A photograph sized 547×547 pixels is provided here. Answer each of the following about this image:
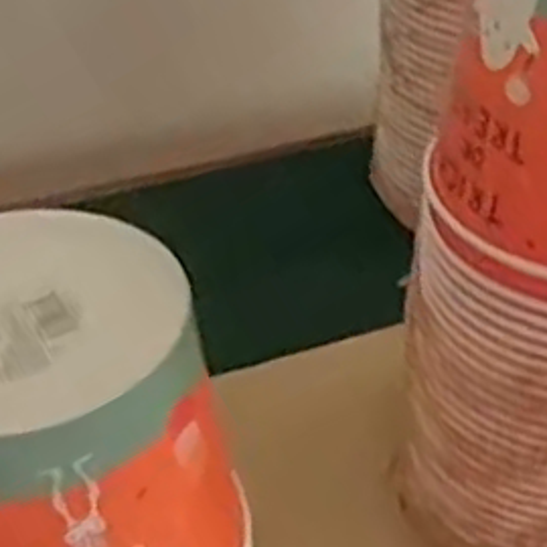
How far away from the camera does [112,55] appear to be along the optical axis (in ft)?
3.131

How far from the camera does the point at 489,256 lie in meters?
0.491

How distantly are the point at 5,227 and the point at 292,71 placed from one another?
1.750 ft

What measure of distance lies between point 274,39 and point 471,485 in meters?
0.507

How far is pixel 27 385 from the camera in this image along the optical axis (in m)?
0.395

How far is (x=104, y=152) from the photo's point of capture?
0.964 metres

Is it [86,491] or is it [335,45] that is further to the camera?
[335,45]

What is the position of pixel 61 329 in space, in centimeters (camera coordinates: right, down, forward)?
(-7.9, 2.1, 42.6)

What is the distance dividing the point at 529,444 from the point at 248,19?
21.16 inches

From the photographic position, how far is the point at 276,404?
0.660 metres

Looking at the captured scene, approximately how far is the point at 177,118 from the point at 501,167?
54.6 centimetres

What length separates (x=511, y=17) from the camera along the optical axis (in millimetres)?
441

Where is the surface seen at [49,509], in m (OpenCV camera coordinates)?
(-0.076, 0.081, 0.391)

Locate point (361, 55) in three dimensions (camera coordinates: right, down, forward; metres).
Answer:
(0.075, -0.185, 0.961)

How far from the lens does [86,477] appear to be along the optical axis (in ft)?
1.281

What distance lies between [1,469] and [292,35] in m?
0.653

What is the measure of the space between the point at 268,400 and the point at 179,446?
0.797 ft

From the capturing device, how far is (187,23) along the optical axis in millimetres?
959

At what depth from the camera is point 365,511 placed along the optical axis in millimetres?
626

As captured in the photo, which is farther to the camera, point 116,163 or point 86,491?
point 116,163
